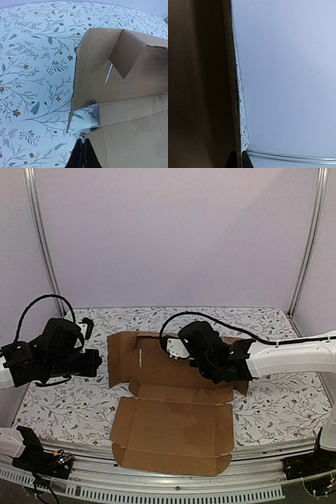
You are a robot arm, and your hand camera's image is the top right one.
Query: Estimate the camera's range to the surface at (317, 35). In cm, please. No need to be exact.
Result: 44 cm
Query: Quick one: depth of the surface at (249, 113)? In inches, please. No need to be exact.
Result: 25 in
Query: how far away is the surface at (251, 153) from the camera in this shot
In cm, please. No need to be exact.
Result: 73 cm
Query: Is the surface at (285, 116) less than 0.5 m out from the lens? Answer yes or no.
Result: no
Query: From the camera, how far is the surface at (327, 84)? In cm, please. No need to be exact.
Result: 49 cm
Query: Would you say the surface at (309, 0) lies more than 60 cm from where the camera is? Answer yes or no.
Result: no
